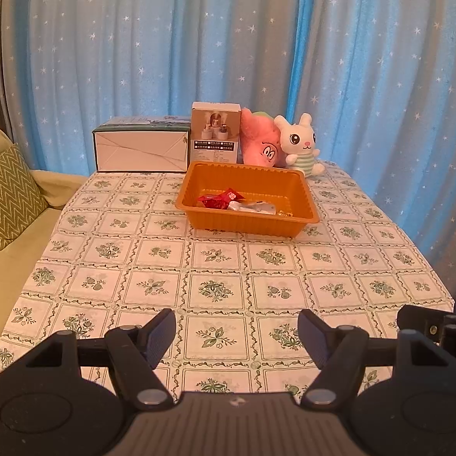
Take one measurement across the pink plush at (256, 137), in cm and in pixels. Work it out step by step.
Actual size ≈ 11.5 cm
Opposite edges: (240, 137), (280, 137)
Size in pixels = 280 - 240 = 40 px
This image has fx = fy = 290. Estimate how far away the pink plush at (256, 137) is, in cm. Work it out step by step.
Distance from the camera = focal length · actual size / size in pixels = 290 · 11.5 / 40 = 83.4 cm
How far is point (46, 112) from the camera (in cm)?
106.8
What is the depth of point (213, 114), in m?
0.714
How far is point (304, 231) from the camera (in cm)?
60.7
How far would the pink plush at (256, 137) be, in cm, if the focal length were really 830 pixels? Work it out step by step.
Distance from the camera = focal length · actual size / size in pixels = 830 · 11.5 / 40 = 238.6 cm
